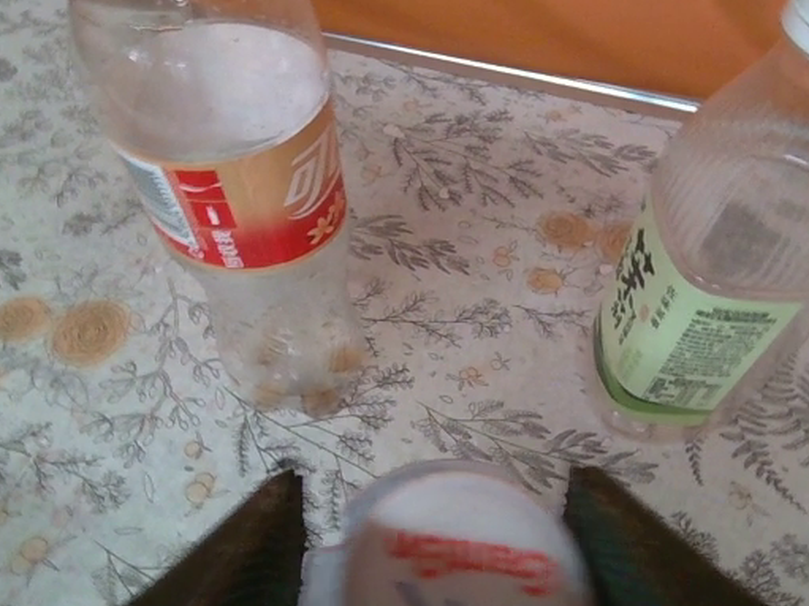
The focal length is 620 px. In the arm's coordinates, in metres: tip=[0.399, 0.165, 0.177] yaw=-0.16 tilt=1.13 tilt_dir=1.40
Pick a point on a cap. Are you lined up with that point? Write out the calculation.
Cap: pixel (464, 573)
Where the gripper would land, going straight down: (436, 500)
Error right in the image ≈ 0.003 m
Error up in the image ≈ -0.013 m
Image right, in the arm's axes = (cos(yaw), sin(yaw)) = (cos(-0.16), sin(-0.16)) = (0.987, -0.159)
Image up, in the arm's axes = (-sin(yaw), cos(yaw)) = (0.159, 0.987)
Move = error right × image right + error up × image up = 0.003 × (0.987, -0.159) + (-0.013) × (0.159, 0.987) = (0.001, -0.013) m
Goal = tip + move = (0.399, 0.165) + (0.001, -0.013) = (0.400, 0.152) m
Distance to move = √(0.001² + (-0.013)²) = 0.013 m
Lined up (within 0.02 m)? 0.013 < 0.02, so yes
